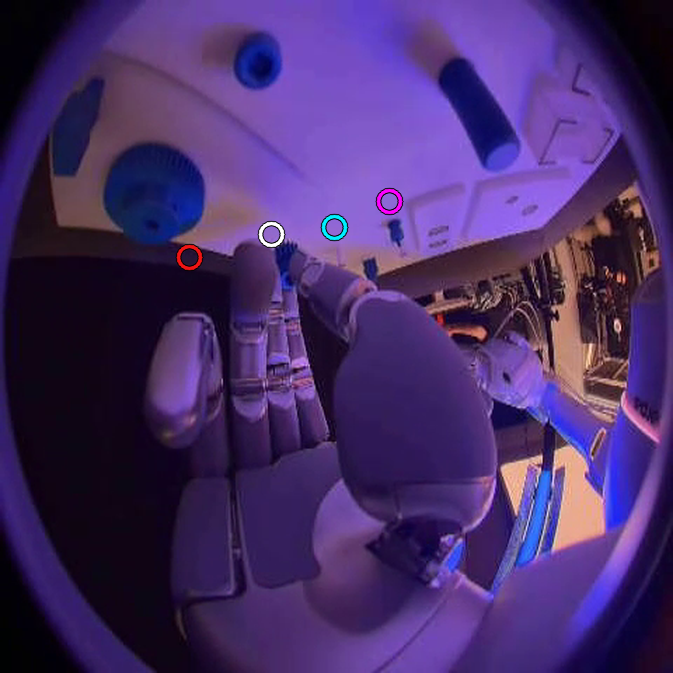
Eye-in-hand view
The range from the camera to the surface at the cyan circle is 0.162 meters.
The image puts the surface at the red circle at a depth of 0.150 meters.
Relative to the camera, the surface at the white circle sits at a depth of 0.151 meters.
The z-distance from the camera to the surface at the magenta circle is 0.135 meters.
